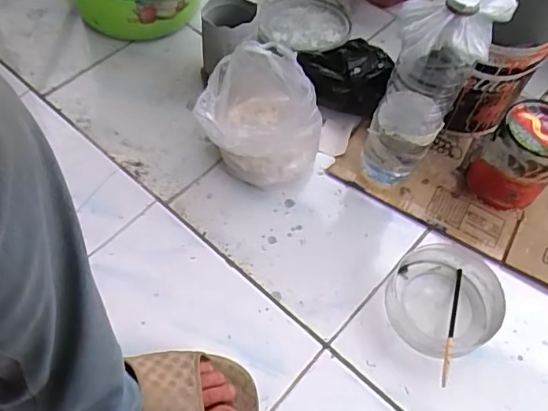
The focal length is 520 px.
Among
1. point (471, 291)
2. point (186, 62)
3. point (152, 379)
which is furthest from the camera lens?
point (186, 62)

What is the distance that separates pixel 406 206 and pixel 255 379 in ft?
1.145

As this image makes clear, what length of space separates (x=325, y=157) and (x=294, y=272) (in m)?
0.216

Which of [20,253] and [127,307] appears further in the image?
[127,307]

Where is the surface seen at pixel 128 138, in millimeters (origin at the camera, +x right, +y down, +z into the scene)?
(-233, -107, 819)

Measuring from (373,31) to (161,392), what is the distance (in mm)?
811

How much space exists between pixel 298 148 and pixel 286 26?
0.372 metres

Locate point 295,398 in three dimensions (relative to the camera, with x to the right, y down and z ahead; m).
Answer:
(0.024, 0.220, 0.598)

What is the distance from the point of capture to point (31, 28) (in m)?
1.005

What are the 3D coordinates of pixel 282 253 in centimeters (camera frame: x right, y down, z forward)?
(1.1, 6.8, 73.4)

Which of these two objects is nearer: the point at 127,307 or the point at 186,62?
the point at 127,307

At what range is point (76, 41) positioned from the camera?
955 millimetres

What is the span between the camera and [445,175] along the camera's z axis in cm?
82.5

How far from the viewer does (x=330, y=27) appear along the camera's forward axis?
1.022 metres

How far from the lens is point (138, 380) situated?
0.540 m

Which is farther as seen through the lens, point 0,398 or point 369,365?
point 369,365

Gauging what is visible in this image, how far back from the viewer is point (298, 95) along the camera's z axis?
696 mm

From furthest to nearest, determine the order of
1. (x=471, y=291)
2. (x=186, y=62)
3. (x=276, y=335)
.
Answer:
(x=186, y=62), (x=471, y=291), (x=276, y=335)

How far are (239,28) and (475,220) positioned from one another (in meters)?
0.469

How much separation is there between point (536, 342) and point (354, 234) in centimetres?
27.2

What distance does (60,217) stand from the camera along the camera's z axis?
1.186ft

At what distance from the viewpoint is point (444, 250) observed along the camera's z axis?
2.449 feet

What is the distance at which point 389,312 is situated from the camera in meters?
0.694
